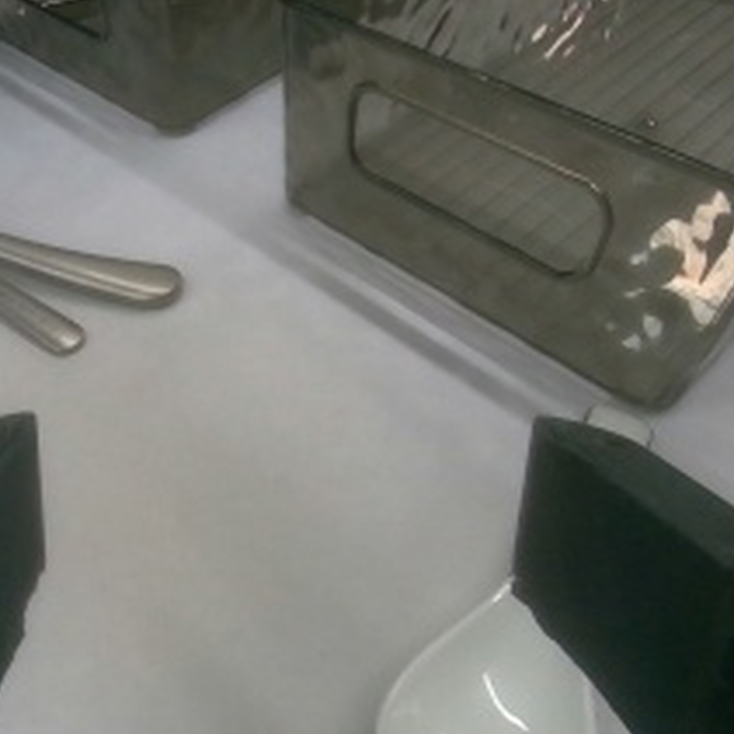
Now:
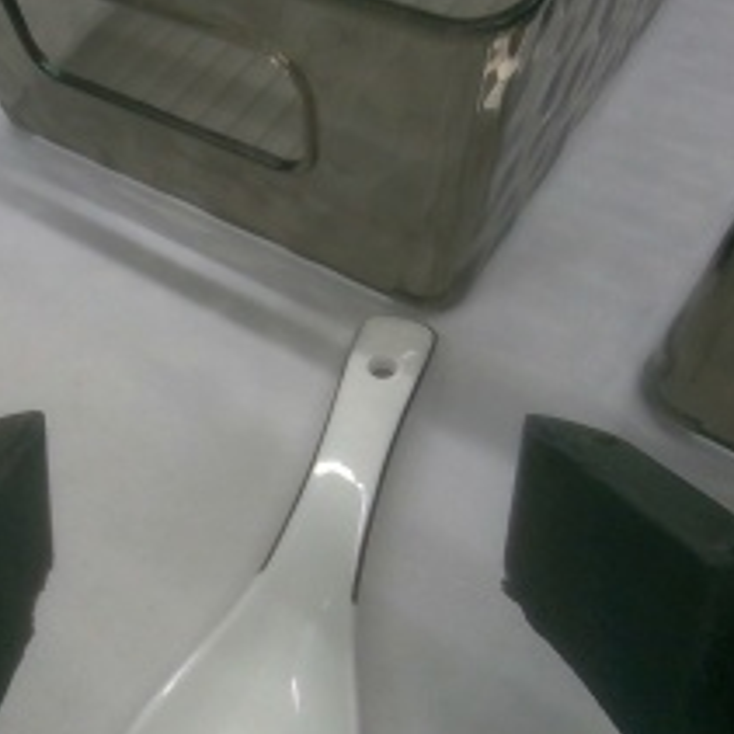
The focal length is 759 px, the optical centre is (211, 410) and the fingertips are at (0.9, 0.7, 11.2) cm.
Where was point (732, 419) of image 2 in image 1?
out of view
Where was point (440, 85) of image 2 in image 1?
[721, 236]
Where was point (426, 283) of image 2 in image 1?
[644, 389]
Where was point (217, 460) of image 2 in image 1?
[460, 491]
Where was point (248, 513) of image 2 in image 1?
[487, 536]
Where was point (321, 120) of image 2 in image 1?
[609, 244]
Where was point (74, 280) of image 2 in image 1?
[339, 332]
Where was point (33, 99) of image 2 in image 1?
[323, 185]
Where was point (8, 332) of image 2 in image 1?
[282, 361]
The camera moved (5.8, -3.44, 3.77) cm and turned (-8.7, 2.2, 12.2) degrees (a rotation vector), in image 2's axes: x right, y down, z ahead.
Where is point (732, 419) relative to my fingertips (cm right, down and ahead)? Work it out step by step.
In image 1: out of view, so can't triangulate
Depth by eye ≈ 14.4 cm
Right of the camera = (x − centre x) × depth ÷ focal length = (732 − 211) × 14.4 ÷ 759 = 9.9 cm
Down from the camera = (y − centre y) × depth ÷ focal length = (419 − 410) × 14.4 ÷ 759 = 0.2 cm
Offset = (right, down, depth) − fingertips = (9.9, 0.2, 14.4) − (0.9, 0.7, 11.2) = (9.0, -0.5, 3.2) cm
Would closing now pinch that exact spot? no
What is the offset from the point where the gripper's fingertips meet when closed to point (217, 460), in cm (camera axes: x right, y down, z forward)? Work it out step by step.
In image 1: (460, 491)
Lens distortion: small
With the camera's turn undone = (460, 491) rotated by (8.7, -2.2, -12.2) degrees = (428, 325)
Parallax in x = 428 − 217 = 211 px
Pixels from centre = 428 − 211 = 217 px
Depth = (focal length × move right − pixels from centre × move ahead) ÷ parallax = (759 × 5.8 − 217 × 3.77) ÷ 211 = (4402.2 − 818.09) ÷ 211 = 3584.11 ÷ 211 = 17.0 cm
Right of the camera = (x − centre x) × depth ÷ focal length = (217 − 211) × 17.0 ÷ 759 = 0.1 cm
Down from the camera = (y − centre y) × depth ÷ focal length = (460 − 410) × 17.0 ÷ 759 = 1.1 cm
Offset = (right, down, depth) − fingertips = (0.1, 1.1, 17.0) − (0.9, 0.7, 11.2) = (-0.8, 0.4, 5.8) cm
Would closing now pinch that exact spot? no
